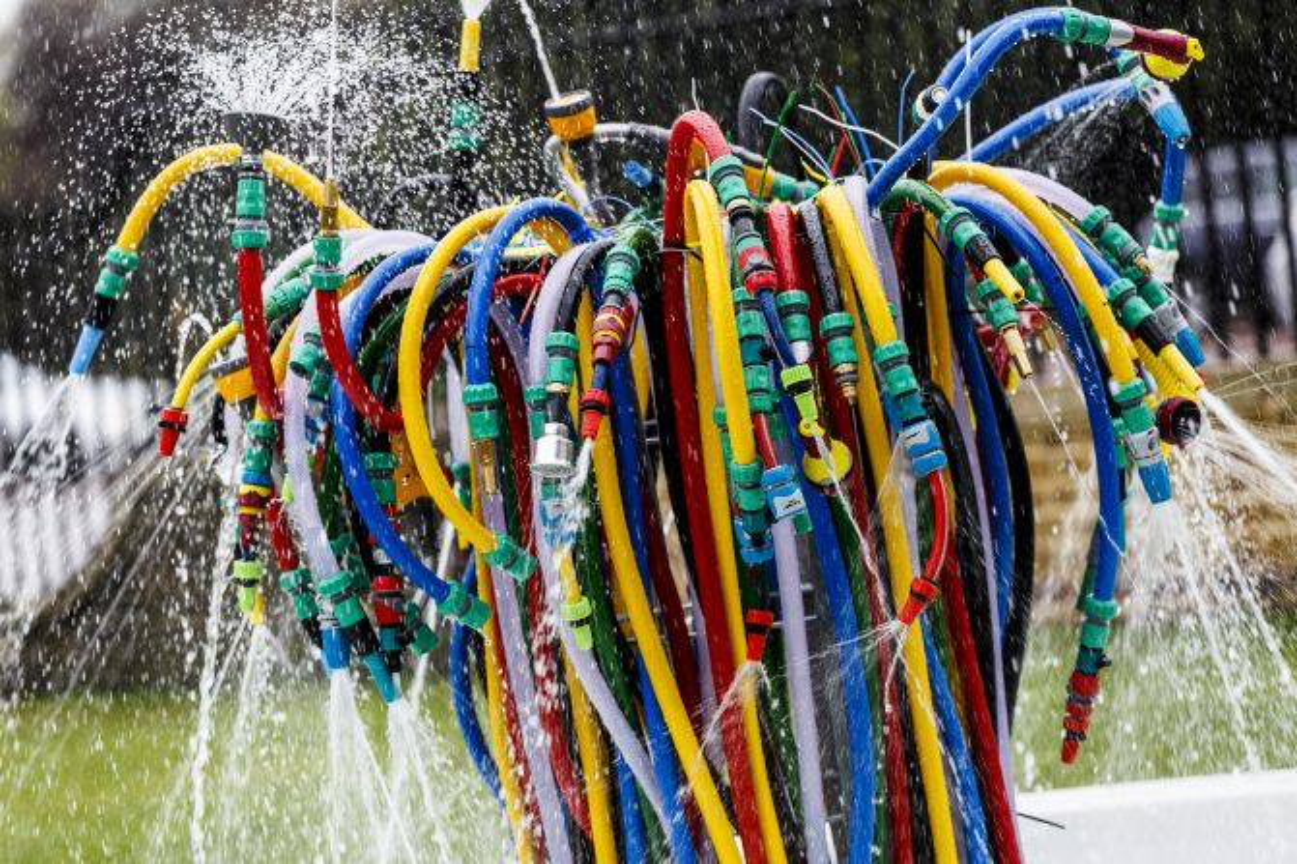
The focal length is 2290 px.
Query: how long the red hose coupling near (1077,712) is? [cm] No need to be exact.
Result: 9 centimeters.
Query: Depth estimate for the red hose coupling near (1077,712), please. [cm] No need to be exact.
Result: 221 centimeters.
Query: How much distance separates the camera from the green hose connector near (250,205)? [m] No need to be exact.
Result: 2.13 meters.
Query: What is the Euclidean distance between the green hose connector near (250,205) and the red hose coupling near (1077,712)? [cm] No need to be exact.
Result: 92 centimeters.
